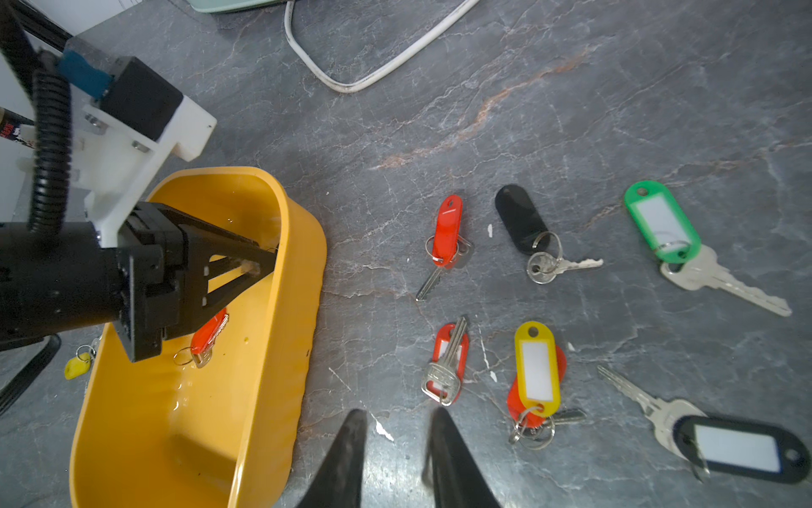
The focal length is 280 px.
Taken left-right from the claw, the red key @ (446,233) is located 1.3 inches to the right.
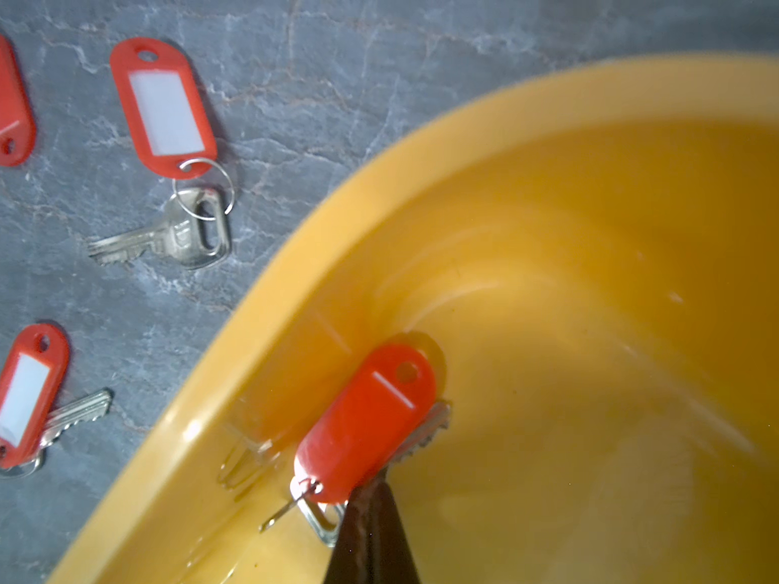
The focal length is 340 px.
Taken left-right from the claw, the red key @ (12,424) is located 5.0 inches to the left.
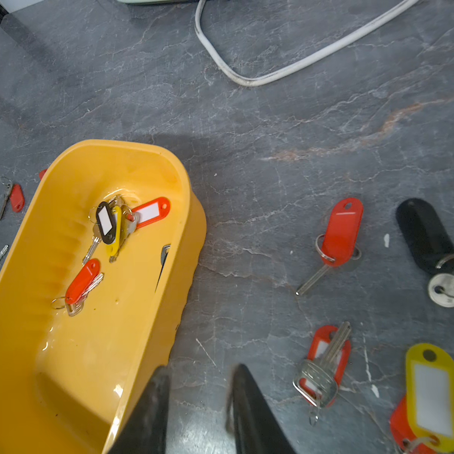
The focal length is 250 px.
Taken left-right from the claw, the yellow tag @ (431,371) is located 5.1 inches to the right.
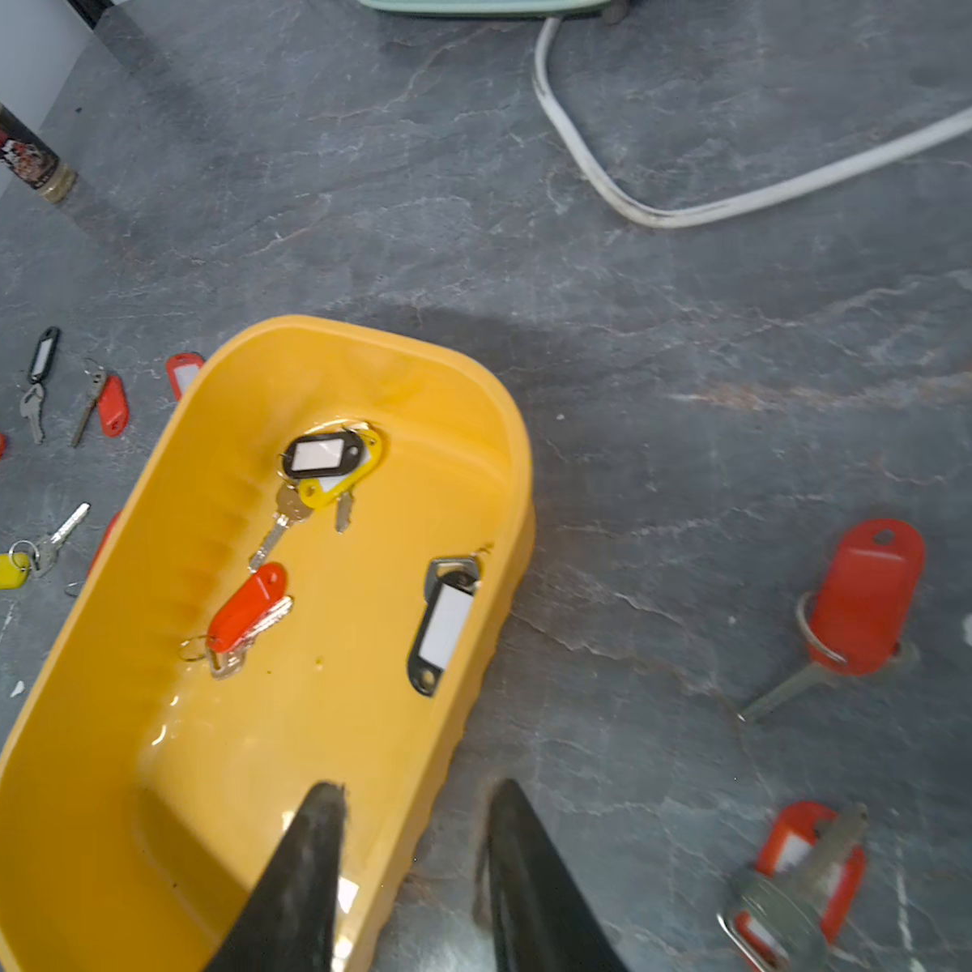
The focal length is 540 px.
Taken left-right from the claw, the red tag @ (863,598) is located 5.4 inches to the right.
